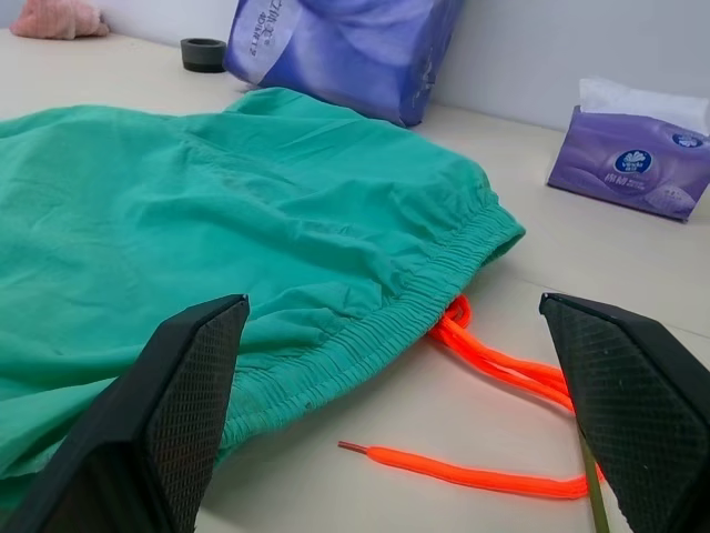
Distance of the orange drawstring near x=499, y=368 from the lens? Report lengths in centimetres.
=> 19.2
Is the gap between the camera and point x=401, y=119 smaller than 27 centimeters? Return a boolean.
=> false
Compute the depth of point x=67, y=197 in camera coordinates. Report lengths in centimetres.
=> 23.9
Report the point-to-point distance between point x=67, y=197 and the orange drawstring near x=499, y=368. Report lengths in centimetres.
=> 24.2
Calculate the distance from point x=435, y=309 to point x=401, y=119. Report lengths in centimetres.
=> 32.5
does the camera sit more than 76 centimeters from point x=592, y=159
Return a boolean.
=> false
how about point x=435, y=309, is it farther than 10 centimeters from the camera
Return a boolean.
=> true
